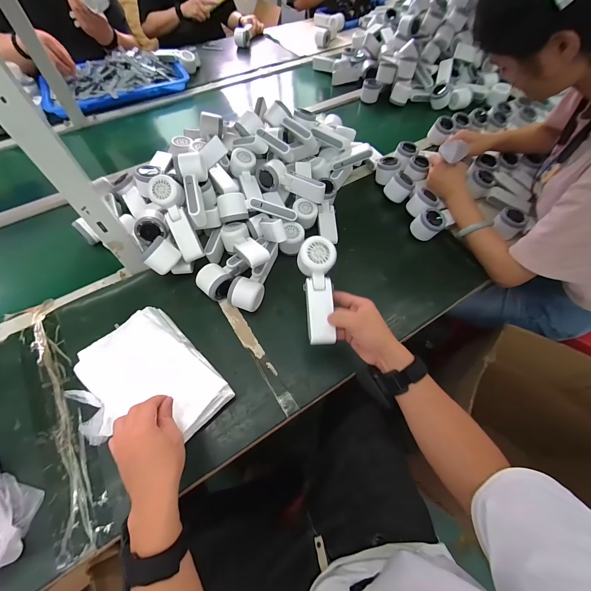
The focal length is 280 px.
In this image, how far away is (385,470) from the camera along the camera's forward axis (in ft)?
1.870

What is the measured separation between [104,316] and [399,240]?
669mm

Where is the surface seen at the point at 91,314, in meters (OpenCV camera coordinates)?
(-0.394, 0.036, 0.544)

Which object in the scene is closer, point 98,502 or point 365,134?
point 98,502

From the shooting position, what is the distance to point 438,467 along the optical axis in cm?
38.6

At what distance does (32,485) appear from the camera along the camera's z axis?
1.355 feet

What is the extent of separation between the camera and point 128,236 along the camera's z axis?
0.537m

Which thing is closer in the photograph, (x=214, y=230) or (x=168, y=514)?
(x=168, y=514)

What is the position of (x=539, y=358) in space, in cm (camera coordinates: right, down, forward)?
(67.2, 17.2, 77.3)

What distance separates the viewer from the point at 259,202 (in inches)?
22.51

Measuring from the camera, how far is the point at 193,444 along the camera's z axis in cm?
43.6

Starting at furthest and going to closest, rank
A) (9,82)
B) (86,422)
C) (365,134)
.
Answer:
(365,134) → (86,422) → (9,82)

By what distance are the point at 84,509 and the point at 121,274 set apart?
0.405 meters

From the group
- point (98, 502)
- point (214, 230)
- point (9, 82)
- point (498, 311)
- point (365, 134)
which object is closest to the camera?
point (9, 82)

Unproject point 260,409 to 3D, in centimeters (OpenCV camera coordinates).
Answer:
(-5.7, 18.6, 46.2)

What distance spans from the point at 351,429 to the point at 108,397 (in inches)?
18.84

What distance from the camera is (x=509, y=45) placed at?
433 mm

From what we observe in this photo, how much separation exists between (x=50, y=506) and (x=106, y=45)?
1405 mm

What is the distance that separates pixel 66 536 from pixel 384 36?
64.87 inches

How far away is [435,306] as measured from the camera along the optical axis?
57.2 cm

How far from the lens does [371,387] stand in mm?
451

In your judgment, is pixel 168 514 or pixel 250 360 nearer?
pixel 168 514

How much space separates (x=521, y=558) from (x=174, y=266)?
61.3cm
